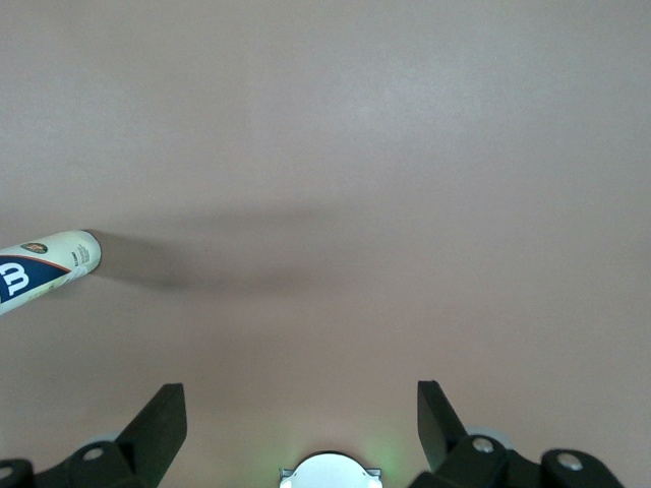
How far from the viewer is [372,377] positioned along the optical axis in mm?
676

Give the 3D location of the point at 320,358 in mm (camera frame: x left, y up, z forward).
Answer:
(12, -192, 670)

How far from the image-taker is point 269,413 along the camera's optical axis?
2.297 feet

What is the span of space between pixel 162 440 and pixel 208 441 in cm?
68.4

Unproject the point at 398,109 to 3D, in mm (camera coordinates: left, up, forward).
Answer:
(-101, 197, 568)

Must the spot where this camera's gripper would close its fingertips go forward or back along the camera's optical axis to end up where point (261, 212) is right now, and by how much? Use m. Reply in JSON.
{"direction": "forward", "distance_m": 0.449}

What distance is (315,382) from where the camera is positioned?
0.682 meters

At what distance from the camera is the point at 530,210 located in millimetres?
596

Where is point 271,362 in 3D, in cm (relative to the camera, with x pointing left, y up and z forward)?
(9.8, -20.1, 67.5)

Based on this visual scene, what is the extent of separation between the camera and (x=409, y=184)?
59.4cm

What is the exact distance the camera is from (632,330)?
0.637 m

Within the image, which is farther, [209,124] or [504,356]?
[504,356]

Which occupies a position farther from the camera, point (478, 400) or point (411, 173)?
point (478, 400)

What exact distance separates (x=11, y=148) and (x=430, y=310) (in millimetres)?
704

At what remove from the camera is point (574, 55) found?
54.2 centimetres

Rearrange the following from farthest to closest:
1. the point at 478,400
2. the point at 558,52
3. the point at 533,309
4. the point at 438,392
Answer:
the point at 478,400 > the point at 533,309 > the point at 558,52 > the point at 438,392

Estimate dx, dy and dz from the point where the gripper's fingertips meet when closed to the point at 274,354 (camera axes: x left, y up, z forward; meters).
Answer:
(0.081, -0.126, 0.507)

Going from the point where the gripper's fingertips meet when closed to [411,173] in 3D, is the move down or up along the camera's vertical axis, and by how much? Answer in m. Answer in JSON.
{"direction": "up", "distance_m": 0.168}

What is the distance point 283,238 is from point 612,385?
60.9cm

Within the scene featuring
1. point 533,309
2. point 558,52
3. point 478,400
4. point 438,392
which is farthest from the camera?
point 478,400

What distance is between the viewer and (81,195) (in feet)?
2.017

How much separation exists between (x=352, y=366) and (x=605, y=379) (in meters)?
0.429

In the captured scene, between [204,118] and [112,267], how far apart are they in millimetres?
290

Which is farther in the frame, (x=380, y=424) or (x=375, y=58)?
(x=380, y=424)

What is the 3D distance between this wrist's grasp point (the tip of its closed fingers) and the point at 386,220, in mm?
466

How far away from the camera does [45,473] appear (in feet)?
0.343

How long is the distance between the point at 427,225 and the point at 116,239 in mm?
495
